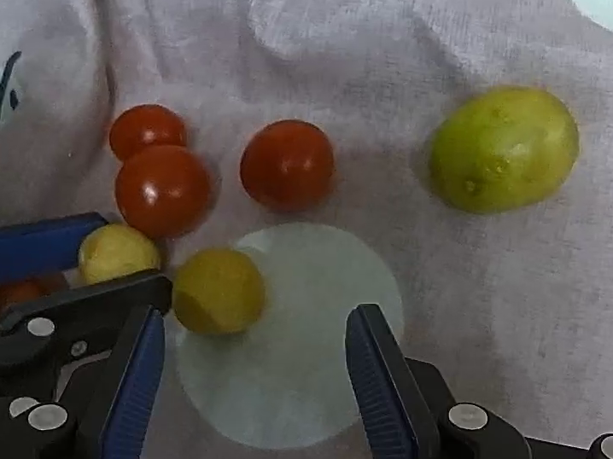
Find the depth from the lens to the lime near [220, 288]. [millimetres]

145

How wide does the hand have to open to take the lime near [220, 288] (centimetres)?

2.7

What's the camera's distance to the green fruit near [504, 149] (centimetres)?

13.1

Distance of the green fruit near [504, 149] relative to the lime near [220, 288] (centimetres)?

8.7

